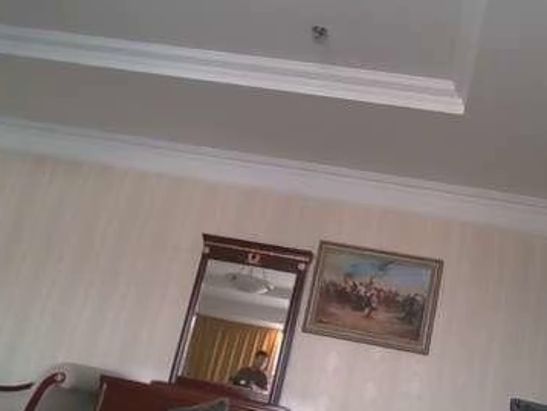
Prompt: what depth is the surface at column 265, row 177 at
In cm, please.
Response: 400.4

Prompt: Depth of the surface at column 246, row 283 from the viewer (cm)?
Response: 373.8

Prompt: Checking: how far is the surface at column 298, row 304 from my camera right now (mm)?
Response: 3631

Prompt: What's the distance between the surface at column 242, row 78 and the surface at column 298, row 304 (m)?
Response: 1.366

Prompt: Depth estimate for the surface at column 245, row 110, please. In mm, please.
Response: 3430

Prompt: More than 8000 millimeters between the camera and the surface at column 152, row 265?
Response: No

